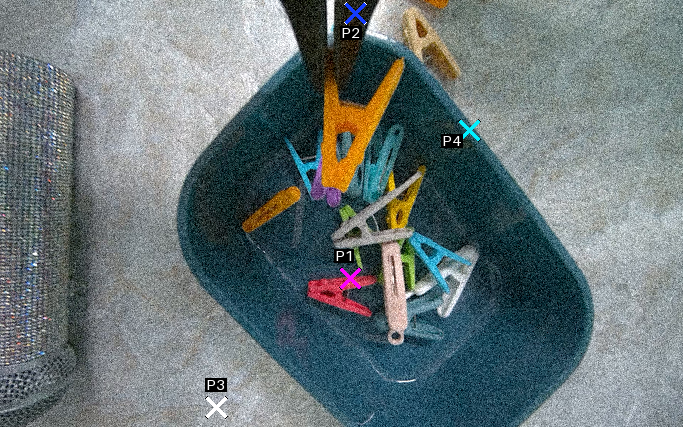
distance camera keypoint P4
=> Its depth is about 13.1 centimeters.
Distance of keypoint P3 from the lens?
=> Looks like 20.9 centimeters.
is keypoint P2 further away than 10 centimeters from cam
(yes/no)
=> No.
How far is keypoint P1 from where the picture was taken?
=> 19.7 centimeters.
